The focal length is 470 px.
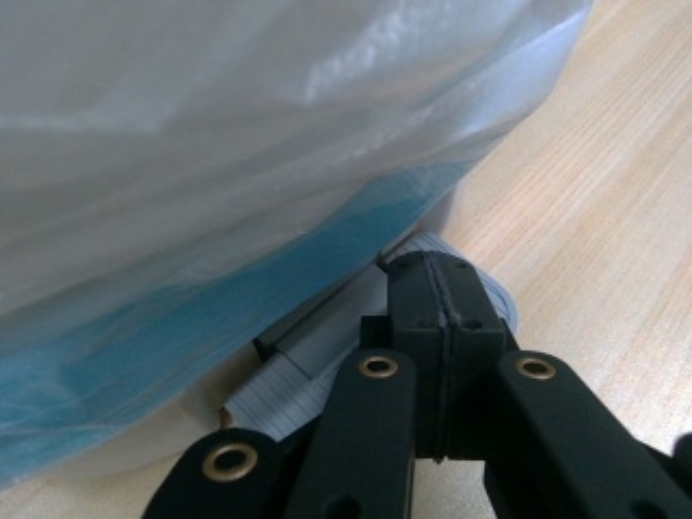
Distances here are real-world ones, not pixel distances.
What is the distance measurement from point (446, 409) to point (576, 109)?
0.508ft

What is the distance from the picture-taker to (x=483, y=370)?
0.240 feet

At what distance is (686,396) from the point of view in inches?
4.26

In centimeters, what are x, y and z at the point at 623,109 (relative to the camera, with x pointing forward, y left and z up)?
(17.9, -11.1, 6.0)

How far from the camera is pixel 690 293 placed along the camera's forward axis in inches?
4.94

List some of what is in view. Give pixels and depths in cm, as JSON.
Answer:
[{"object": "pedal", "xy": [299, 362], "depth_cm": 9.3}]

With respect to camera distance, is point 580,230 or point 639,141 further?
point 639,141

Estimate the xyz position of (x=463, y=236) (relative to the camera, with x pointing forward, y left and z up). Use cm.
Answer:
(14.5, -3.7, 0.7)

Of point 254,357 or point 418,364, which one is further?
point 254,357

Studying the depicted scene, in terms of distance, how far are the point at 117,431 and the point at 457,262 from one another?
0.066m

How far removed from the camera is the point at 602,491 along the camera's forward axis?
1.75 inches

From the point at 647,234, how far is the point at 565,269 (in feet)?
0.105

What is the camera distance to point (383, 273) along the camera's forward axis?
106 millimetres

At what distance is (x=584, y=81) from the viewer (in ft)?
0.629

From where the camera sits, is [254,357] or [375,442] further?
[254,357]

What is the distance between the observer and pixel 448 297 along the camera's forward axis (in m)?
0.082

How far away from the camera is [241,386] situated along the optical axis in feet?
0.296

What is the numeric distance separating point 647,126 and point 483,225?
87mm
